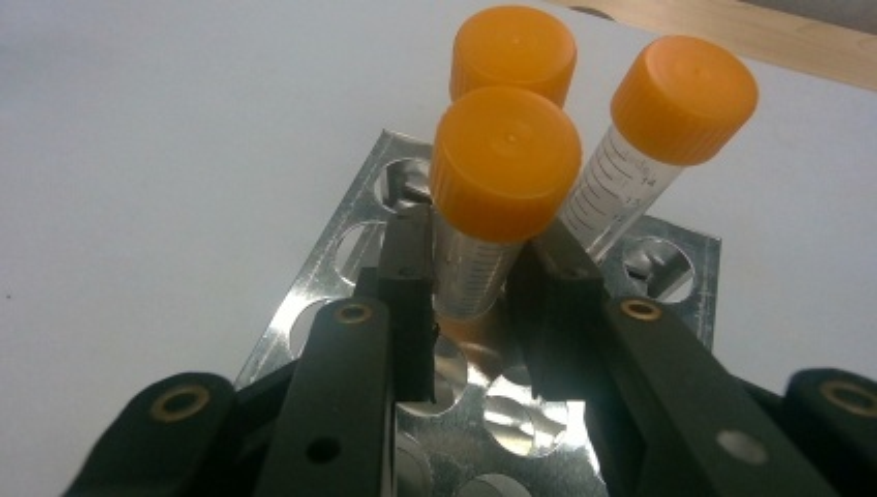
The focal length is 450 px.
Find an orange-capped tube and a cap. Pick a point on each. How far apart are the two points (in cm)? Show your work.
Orange-capped tube: pixel (685, 94), depth ≈ 7.1 cm
Cap: pixel (513, 44), depth ≈ 7.5 cm
Offset across the image ≈ 2.8 cm
Depth offset = 7.5 - 7.1 = 0.4 cm
Total distance = sqrt(offset across the image^2 + depth offset^2) = sqrt(2.8^2 + 0.4^2) = 2.8 cm
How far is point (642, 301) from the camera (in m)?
0.075
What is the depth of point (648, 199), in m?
0.094
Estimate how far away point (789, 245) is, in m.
0.212
